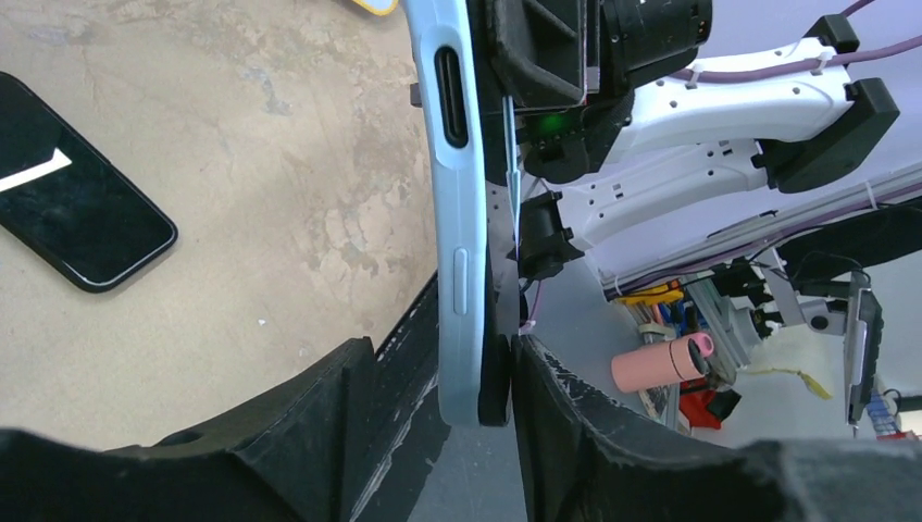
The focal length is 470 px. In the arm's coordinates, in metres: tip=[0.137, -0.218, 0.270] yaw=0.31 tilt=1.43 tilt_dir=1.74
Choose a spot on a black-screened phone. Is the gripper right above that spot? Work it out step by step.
Black-screened phone: pixel (75, 211)
Where the gripper would land: (171, 445)
Error right in the image ~ -0.103 m
Error up in the image ~ 0.133 m
Image right, in the arm's axes = (cos(yaw), sin(yaw)) = (cos(0.31), sin(0.31)) = (0.952, 0.305)
Image up, in the arm's axes = (-sin(yaw), cos(yaw)) = (-0.305, 0.952)
Move = error right * image right + error up * image up = -0.103 * (0.952, 0.305) + 0.133 * (-0.305, 0.952) = (-0.139, 0.095) m
Target = tip + move = (0.137, -0.218) + (-0.139, 0.095) = (-0.002, -0.123) m
Length of the move = sqrt((-0.139)**2 + 0.095**2) = 0.168 m
Lined up (within 0.02 m)? 0.168 >= 0.02, so no
